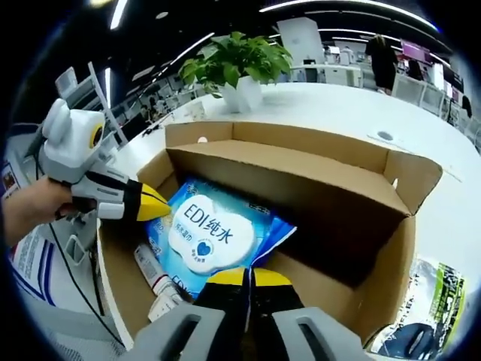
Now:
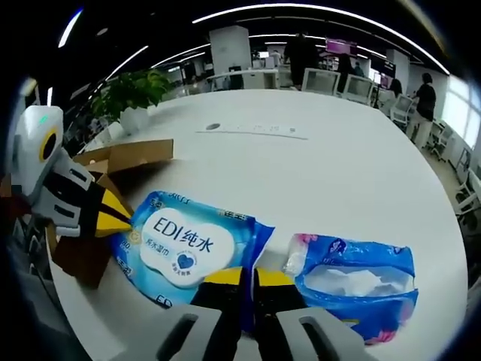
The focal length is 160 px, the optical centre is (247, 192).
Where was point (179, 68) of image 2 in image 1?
hidden
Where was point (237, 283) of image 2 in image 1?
on the gripper
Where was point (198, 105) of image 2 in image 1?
[323, 95]
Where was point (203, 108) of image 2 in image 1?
[337, 101]
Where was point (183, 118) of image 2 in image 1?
[323, 108]
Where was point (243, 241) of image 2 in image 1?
moved
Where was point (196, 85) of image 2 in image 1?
hidden
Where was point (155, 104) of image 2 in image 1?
[274, 83]
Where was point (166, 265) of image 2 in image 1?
moved
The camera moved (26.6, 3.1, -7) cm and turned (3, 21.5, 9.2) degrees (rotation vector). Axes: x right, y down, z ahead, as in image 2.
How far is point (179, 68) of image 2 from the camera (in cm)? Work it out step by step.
In image 1: hidden, so can't triangulate
Estimated depth ≈ 401.3 cm
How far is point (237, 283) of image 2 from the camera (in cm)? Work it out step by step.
In image 1: it moves with the camera, so can't triangulate
Estimated depth ≈ 8.1 cm
